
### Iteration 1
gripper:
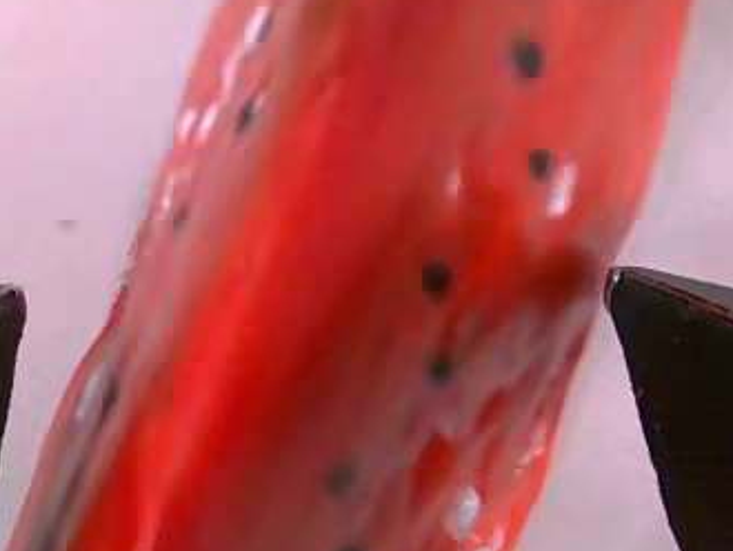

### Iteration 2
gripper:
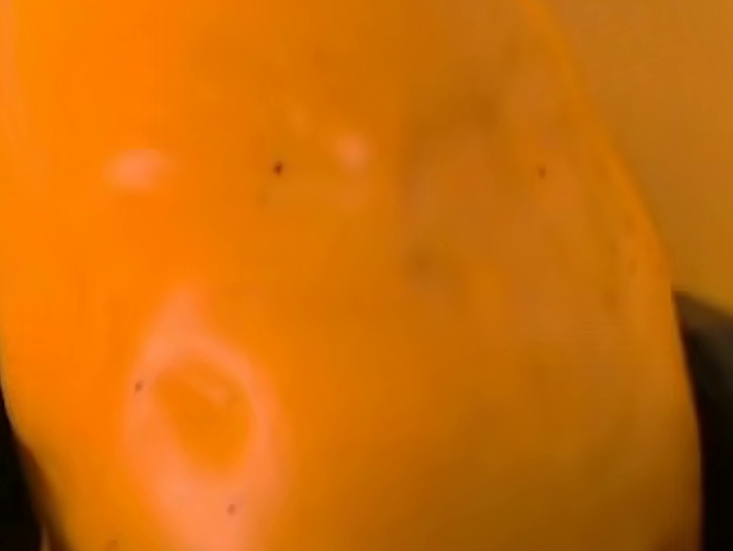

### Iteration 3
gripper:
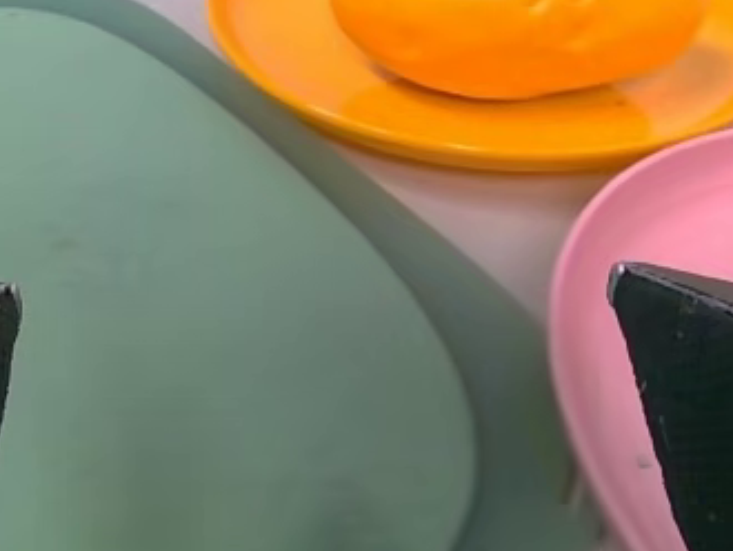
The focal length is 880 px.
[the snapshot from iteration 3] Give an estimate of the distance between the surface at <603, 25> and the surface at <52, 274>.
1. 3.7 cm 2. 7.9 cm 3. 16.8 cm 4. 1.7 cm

3

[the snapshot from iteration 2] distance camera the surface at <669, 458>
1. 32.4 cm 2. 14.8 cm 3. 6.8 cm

3

